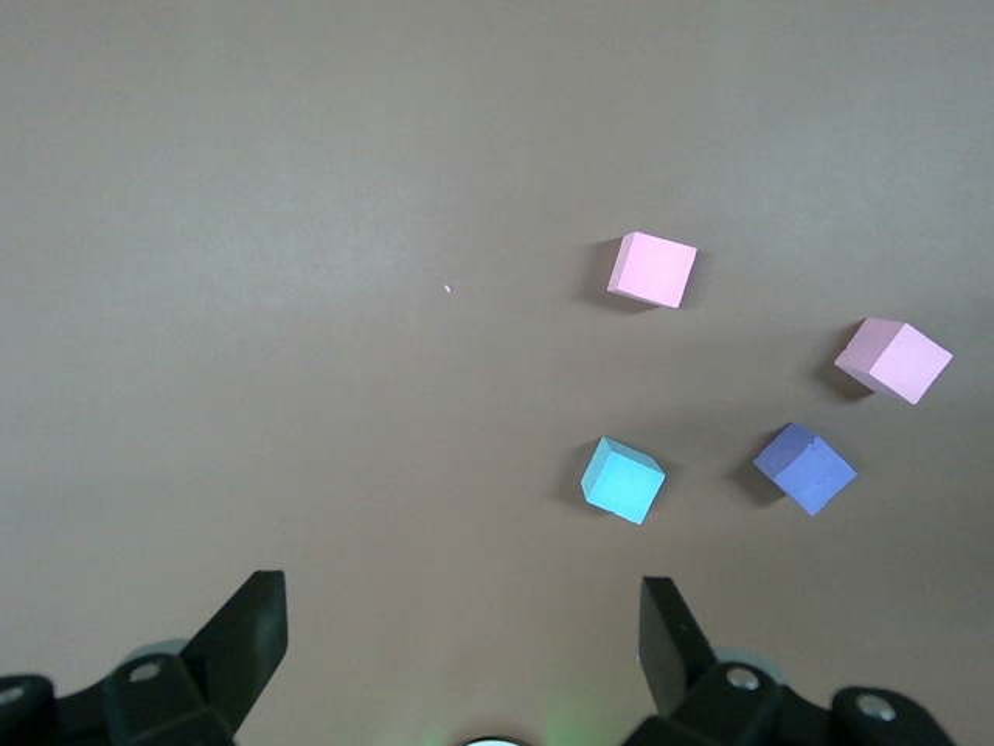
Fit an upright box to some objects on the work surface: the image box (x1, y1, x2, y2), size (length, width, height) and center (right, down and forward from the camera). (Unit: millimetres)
1. pink cube: [836, 319, 952, 404]; [70, 69, 64]; [398, -13, 613] mm
2. blue cube: [753, 423, 857, 516]; [72, 64, 59]; [321, 97, 634] mm

